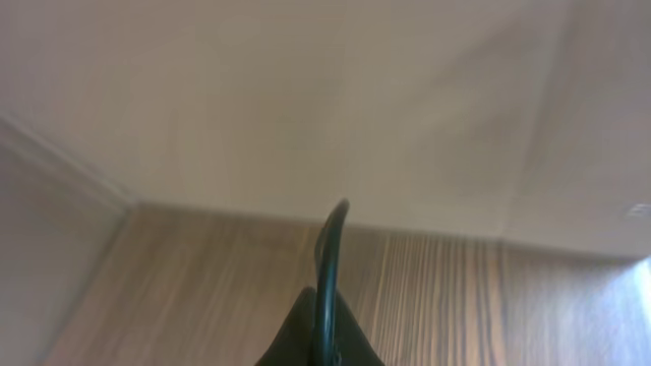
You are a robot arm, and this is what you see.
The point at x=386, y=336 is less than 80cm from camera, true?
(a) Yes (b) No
(a)
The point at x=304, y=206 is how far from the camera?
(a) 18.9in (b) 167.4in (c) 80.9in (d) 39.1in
(a)
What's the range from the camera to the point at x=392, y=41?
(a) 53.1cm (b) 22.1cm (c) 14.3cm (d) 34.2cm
(b)
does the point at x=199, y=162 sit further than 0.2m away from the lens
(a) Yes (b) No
(a)
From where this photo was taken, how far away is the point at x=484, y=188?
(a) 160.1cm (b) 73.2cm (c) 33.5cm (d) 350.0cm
(c)
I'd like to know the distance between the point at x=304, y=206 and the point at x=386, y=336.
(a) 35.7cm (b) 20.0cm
(b)
